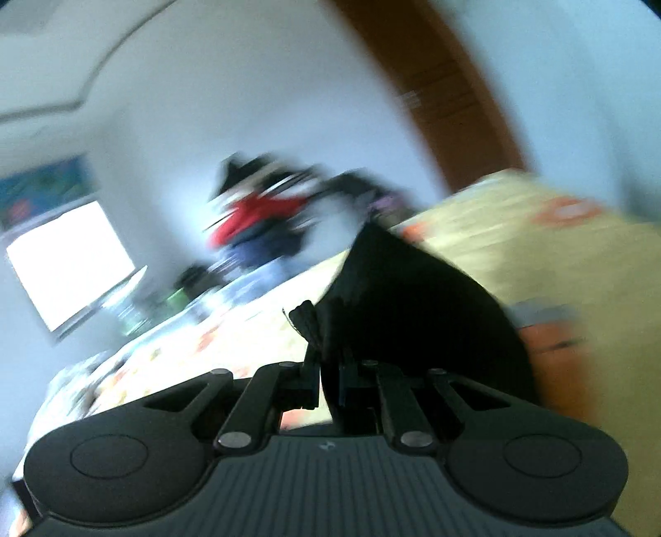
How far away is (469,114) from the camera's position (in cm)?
189.4

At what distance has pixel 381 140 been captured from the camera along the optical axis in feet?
7.116

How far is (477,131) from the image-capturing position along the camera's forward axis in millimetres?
1935

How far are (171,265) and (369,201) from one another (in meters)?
2.064

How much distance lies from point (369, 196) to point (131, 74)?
2.737 metres

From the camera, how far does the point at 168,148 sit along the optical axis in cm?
246.1

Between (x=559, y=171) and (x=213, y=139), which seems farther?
(x=213, y=139)

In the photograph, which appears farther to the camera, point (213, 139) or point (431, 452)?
point (213, 139)

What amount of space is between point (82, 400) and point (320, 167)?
2219 millimetres

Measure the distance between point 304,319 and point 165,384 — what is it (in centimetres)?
63.3

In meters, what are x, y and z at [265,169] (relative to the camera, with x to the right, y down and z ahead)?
(-0.481, -0.811, 2.171)

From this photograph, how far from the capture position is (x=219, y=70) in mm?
2082

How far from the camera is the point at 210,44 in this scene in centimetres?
197.3

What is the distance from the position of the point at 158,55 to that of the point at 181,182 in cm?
137.9

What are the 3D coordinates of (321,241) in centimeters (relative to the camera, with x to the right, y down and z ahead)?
(-5.2, -24.0, 196.6)

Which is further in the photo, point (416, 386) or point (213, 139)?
point (213, 139)

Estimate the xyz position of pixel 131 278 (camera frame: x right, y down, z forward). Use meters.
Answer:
(-1.818, -0.002, 2.414)

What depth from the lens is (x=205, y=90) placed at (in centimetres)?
218.0

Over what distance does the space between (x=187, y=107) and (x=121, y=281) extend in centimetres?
168.6

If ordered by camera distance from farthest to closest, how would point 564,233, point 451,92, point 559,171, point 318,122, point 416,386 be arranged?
point 318,122, point 451,92, point 559,171, point 564,233, point 416,386

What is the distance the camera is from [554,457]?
4.2cm

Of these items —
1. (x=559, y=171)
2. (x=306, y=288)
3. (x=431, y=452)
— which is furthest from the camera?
(x=559, y=171)

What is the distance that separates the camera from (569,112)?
0.570 metres
